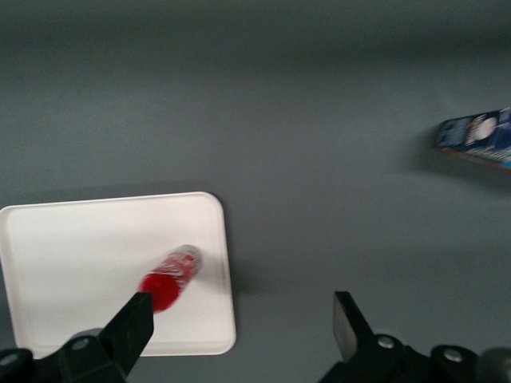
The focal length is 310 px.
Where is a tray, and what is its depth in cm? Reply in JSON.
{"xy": [73, 239], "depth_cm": 48.8}
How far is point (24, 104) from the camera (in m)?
0.466
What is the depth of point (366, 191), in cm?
45.0
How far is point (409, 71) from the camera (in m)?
0.424
